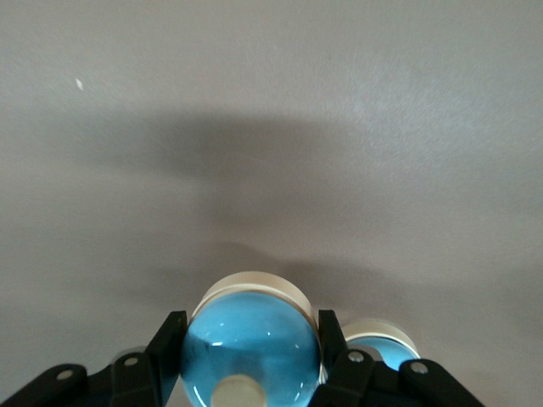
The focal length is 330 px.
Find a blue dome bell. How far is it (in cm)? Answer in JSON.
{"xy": [249, 348], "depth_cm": 11.9}
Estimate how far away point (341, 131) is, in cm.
17.5
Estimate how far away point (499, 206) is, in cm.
17.4
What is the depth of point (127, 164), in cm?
19.1
